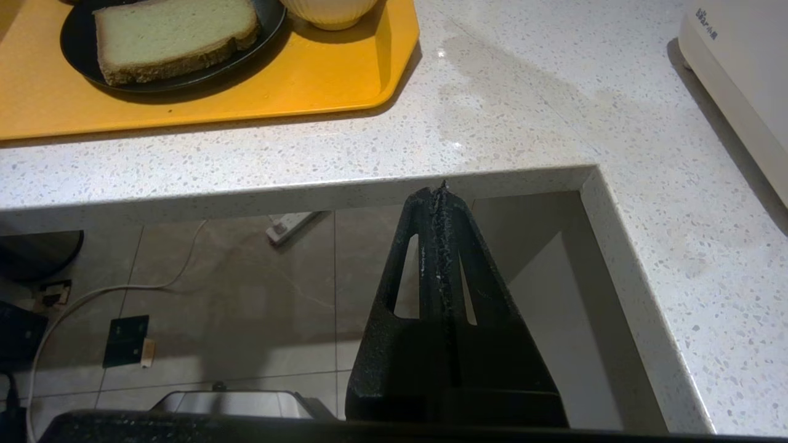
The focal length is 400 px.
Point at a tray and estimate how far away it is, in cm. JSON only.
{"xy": [329, 71], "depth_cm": 36.6}
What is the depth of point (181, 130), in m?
0.324
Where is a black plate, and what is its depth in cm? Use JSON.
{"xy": [77, 32], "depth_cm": 35.6}
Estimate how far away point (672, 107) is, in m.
0.349
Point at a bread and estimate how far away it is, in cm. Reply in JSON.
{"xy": [162, 37], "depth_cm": 33.7}
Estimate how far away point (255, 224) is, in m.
1.282
